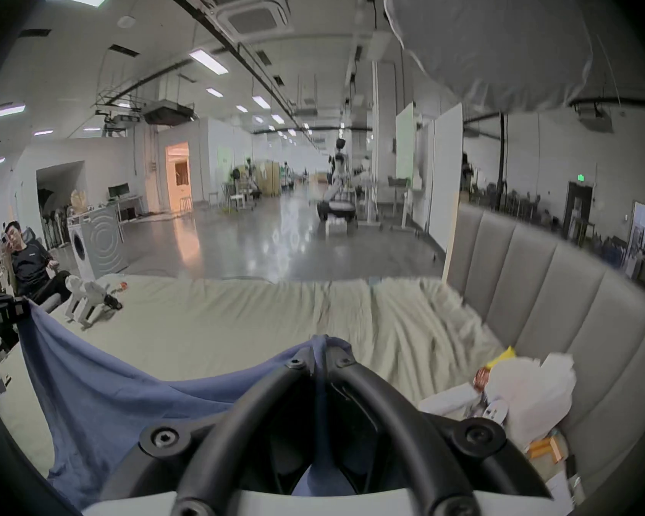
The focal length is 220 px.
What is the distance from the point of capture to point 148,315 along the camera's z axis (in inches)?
25.21

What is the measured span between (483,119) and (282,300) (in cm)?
958.0

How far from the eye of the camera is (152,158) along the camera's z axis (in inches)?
208.90

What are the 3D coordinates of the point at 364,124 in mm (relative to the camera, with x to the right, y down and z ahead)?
(1326, -4243, 5974)

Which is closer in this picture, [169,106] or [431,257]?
[431,257]

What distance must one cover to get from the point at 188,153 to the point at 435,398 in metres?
7.89

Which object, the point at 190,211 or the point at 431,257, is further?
the point at 190,211

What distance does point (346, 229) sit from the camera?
11.086 ft

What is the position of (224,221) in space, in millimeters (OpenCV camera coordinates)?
(-2137, -787, 4400)

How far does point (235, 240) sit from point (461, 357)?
3381 millimetres

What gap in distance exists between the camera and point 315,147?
6392 millimetres

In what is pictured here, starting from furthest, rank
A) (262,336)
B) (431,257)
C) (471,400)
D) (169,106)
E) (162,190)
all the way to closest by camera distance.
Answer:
(162,190) → (169,106) → (431,257) → (262,336) → (471,400)

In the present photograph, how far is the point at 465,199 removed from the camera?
0.74m

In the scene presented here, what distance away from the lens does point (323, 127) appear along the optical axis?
6189 mm

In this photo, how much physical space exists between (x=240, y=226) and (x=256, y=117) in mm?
4810

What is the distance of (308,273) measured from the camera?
85.19 inches

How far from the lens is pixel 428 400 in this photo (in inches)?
14.43

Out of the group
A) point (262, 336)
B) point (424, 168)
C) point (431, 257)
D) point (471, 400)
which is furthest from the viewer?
point (424, 168)

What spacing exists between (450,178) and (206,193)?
21.507 feet

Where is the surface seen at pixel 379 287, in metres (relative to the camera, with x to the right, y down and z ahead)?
(0.228, 0.119, 0.851)

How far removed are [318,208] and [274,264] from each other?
1.90 meters

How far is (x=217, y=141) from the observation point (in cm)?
589.9

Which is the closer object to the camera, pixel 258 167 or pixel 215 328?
pixel 215 328
